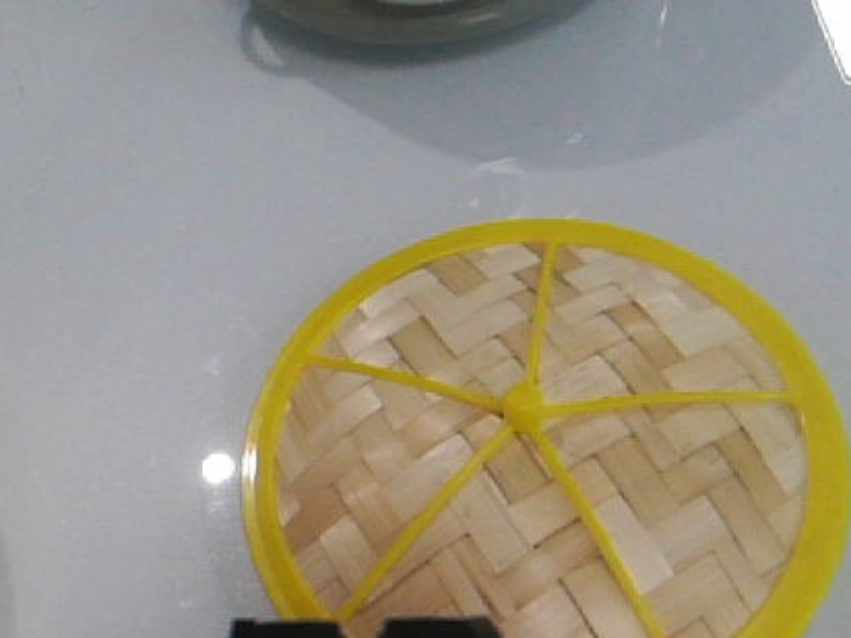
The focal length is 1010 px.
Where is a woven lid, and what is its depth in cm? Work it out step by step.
Position in the image: (550, 426)
Endpoints: (281, 356), (833, 573)
Size in the image = √((833 − 281)² + (573 − 356)²) = 593 px
Physical size ≈ 21.9 cm
Distance from the camera = focal length × physical size ÷ size in the image = 1010 × 21.9 ÷ 593 = 37.3 cm
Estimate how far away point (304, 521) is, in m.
0.38
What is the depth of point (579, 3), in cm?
53.1
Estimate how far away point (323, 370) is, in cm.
41.0
